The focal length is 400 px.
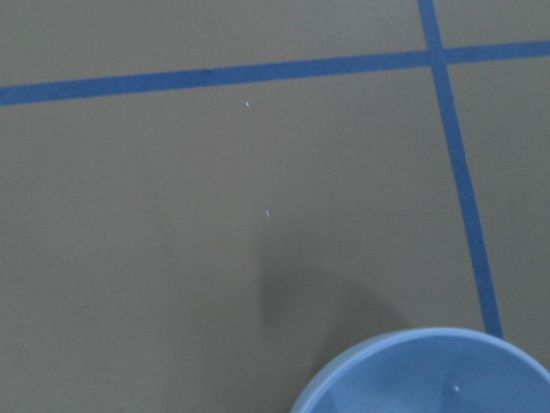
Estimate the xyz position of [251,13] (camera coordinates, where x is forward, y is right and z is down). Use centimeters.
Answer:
(22.4, -1.3, -10.9)

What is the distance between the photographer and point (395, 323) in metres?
0.215

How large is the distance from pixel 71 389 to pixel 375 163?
7.60 inches

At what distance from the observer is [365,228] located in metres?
0.219

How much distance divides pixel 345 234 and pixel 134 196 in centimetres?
11.3

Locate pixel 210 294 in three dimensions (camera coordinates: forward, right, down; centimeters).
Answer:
(20.5, -3.3, 4.4)

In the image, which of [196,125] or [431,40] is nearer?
[196,125]

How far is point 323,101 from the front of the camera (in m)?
0.224

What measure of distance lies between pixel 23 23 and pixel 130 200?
10.8cm

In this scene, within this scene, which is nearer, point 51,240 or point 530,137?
point 51,240

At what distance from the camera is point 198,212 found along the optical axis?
208mm

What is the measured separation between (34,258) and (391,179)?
19.0 centimetres

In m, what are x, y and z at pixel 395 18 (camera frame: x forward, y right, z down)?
(0.236, 0.071, -0.112)

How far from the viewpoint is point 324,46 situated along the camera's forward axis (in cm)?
22.8

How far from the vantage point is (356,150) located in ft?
0.733

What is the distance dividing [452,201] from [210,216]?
0.136 meters

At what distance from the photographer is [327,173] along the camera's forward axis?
22.0 centimetres

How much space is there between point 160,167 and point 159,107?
3.2cm

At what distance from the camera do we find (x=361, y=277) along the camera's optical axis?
8.50 inches

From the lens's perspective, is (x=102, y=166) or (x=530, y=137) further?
(x=530, y=137)

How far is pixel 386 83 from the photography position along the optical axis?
0.230 m
